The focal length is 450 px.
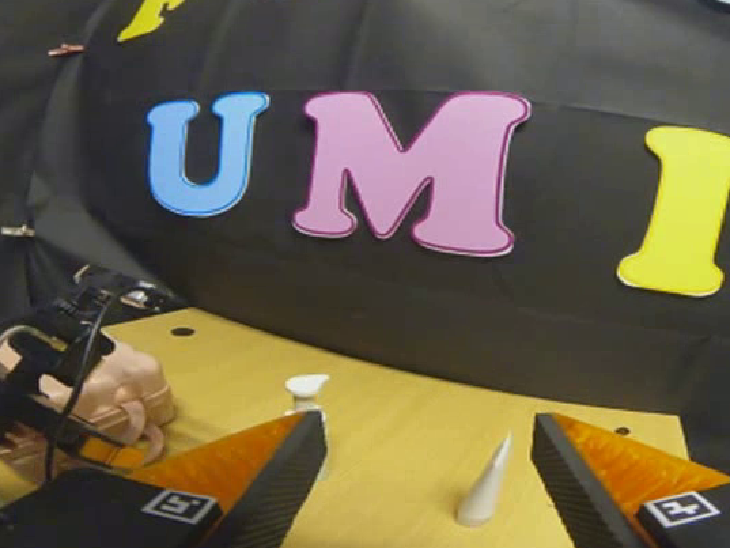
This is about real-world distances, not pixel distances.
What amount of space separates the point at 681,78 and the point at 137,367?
839 mm

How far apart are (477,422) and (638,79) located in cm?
61.6

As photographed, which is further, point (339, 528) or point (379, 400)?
point (379, 400)

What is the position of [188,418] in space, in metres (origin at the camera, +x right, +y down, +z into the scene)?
(-0.265, 0.237, 0.566)

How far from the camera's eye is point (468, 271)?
62.3cm

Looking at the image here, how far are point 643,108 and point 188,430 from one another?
2.662ft

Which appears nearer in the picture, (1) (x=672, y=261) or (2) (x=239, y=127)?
(1) (x=672, y=261)

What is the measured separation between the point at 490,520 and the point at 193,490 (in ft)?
1.32

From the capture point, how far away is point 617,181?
0.50 meters

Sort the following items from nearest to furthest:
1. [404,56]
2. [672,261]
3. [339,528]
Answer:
[339,528] → [672,261] → [404,56]

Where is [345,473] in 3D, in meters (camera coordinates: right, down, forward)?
(-0.030, 0.271, 0.469)

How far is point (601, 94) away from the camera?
486mm

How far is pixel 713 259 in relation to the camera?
45.5cm

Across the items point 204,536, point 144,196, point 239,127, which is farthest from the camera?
point 144,196

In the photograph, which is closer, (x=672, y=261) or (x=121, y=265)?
(x=672, y=261)

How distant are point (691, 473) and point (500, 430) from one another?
0.53m

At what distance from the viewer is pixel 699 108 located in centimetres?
42.3

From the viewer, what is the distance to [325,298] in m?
0.76

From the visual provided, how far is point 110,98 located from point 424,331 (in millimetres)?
1001

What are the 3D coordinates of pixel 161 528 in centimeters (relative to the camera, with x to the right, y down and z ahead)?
(-4.6, 6.1, 7.0)

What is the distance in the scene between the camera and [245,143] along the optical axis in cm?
74.3

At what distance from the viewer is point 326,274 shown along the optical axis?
2.407ft

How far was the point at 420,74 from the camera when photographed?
592 mm
